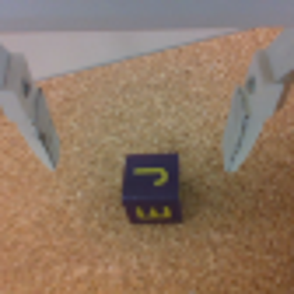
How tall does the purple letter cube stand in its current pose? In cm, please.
~3.6 centimeters
